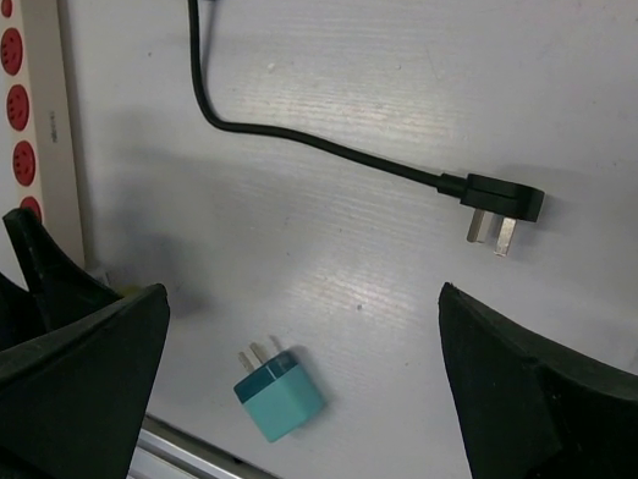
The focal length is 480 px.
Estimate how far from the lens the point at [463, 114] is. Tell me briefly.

Close to 0.271 meters.

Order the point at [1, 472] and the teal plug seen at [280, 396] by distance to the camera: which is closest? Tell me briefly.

The point at [1, 472] is in front.

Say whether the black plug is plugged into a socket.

No, the black plug is lying loose with its prongs exposed.

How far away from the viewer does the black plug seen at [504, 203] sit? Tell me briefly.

0.232 meters, roughly.

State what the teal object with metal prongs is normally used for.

Charging or powering devices from an outlet.

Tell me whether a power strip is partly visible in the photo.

Yes, part of a power strip is visible at the left edge.

